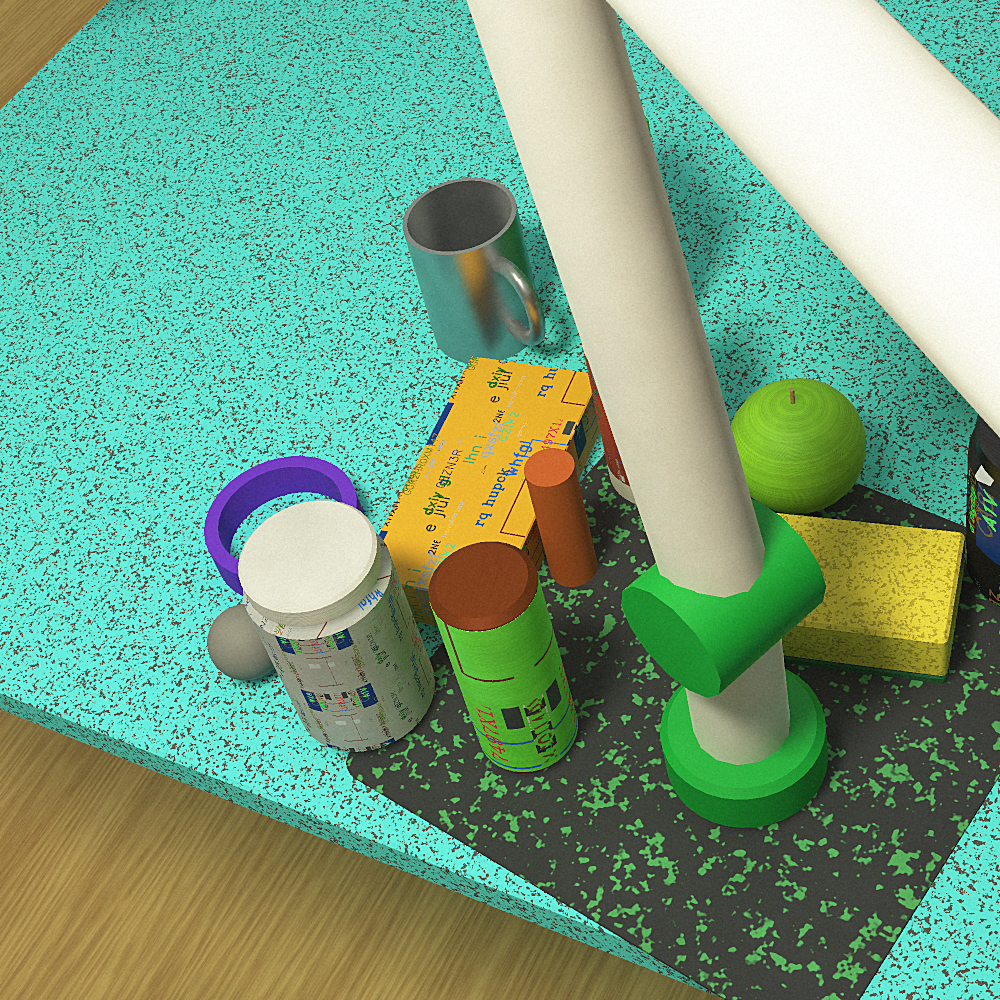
Compared to the spot at pixel column 506, row 682, how much farther from the lens is the mug seen at column 477, row 279? -> Looks like 22.0cm.
As seen in the photo, which lies farther from the camera: the spot at pixel column 351, row 100 or the can seen at column 504, row 655? -> The spot at pixel column 351, row 100 lies farther out.
I want to know how far the spot at pixel column 175, row 83 is from the camera. -> Depth: 138.1cm.
Looking at this photo, is the spot at pixel column 220, row 599 or the sponge seen at column 880, row 599 farther from where the picture was taken? -> Probably the spot at pixel column 220, row 599.
How far does the camera sit from the spot at pixel column 446, row 215? -> Depth: 109.9cm.
Can you tell if the spot at pixel column 814, row 260 is closer to the camera than the ball seen at column 237, row 646? Return a boolean. -> False
What's the depth to the spot at pixel column 885, row 434? -> The camera is 100.7cm from the spot at pixel column 885, row 434.
Kindly provide the distance between the sponge seen at column 880, row 599 and the ball seen at column 237, row 646. -> Around 34.5cm, point to point.
